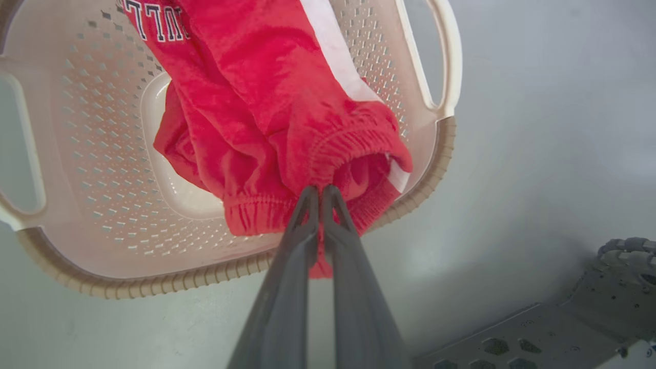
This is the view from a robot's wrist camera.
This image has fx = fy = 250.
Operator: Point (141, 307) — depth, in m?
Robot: about 0.311m
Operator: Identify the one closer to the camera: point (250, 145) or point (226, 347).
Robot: point (250, 145)
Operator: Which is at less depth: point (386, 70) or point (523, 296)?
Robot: point (386, 70)
